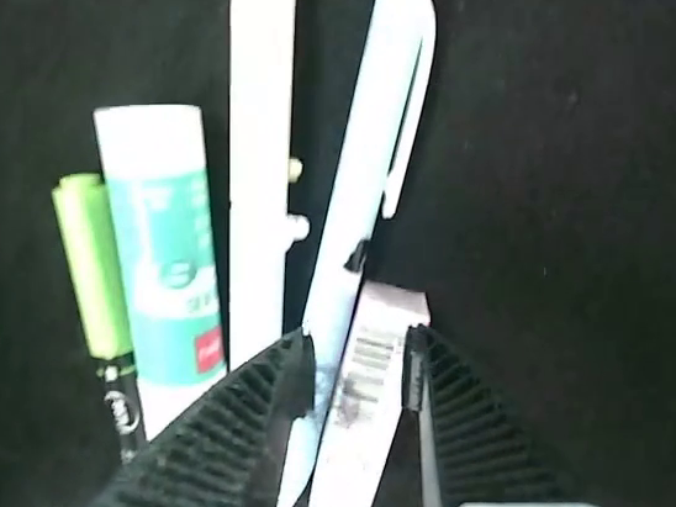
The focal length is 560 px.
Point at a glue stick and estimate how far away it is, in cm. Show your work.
Location: (169, 258)
Endpoints: (122, 273), (214, 262)
Apparent size = sqrt((214 - 122)^2 + (273 - 262)^2) = 93 px
Real size ≈ 2.0 cm
Depth = focal length * real size / apparent size = 560 * 2.0 / 93 = 12.0 cm
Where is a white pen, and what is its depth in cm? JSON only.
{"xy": [373, 147], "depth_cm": 11.8}
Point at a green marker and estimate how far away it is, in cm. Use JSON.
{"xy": [89, 258], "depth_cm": 12.7}
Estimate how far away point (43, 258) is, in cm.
13.9
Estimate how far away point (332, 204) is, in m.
0.125
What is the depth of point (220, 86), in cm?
12.4
